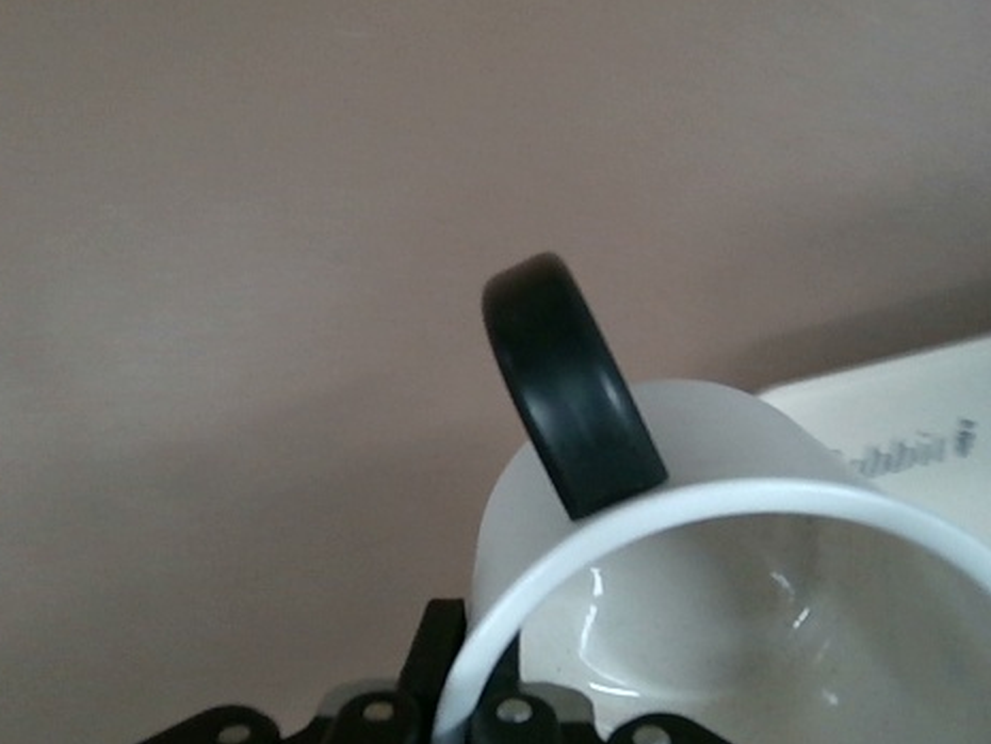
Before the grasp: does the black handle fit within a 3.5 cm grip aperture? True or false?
true
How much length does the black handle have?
I'd put the black handle at 3.7 cm.
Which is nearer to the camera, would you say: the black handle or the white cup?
Looks like the black handle.
